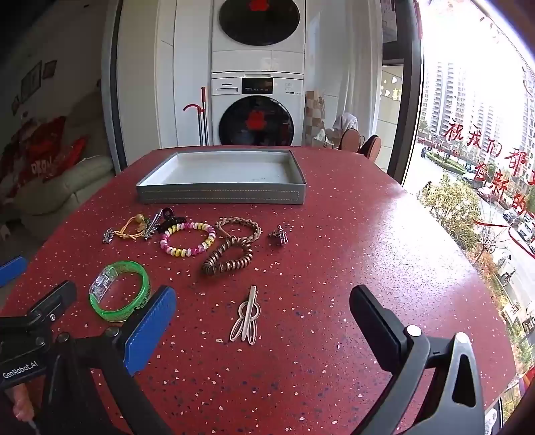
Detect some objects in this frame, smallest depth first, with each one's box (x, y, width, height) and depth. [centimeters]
silver hair clip: [230, 286, 30, 59]; 16.1 cm
green plastic bracelet: [89, 261, 61, 62]; 16.3 cm
brown coil hair tie: [202, 236, 51, 40]; 19.4 cm
colorful beaded bracelet: [160, 222, 56, 35]; 23.5 cm
silver hair clip: [102, 228, 12, 16]; 24.3 cm
silver hair clip: [269, 225, 19, 21]; 25.0 cm
silver hair clip: [143, 209, 20, 32]; 26.2 cm
braided brown bracelet: [215, 217, 46, 27]; 26.5 cm
yellow hair tie: [114, 214, 33, 26]; 27.8 cm
gray rectangular tray: [136, 147, 170, 57]; 41.7 cm
brown chair: [339, 128, 21, 25]; 88.2 cm
brown chair: [357, 135, 25, 28]; 89.1 cm
white washing machine: [211, 73, 94, 73]; 116.2 cm

